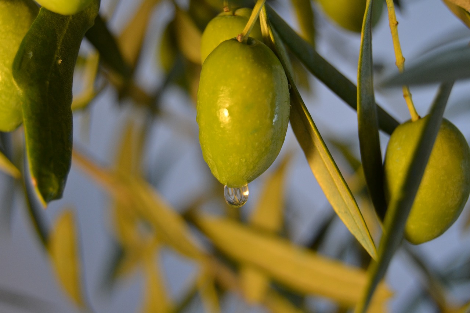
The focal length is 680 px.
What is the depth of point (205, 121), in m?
0.115
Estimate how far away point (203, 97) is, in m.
0.115
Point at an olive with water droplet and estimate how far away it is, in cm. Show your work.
Position in the image: (242, 110)
Edges: (238, 186), (249, 38)
Apparent size = √((249 - 238)² + (186 - 38)²) = 148 px
True size ≈ 2.5 cm
Depth = focal length × true size / apparent size = 680 × 2.5 / 148 = 11.5 cm
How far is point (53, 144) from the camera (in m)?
0.108
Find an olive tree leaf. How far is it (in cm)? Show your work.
Position in the image: (324, 162)
Edges: (261, 12), (372, 256)
Apparent size = √((372 - 261)² + (256 - 12)²) = 268 px
True size ≈ 4.7 cm
Depth = focal length × true size / apparent size = 680 × 4.7 / 268 = 11.9 cm
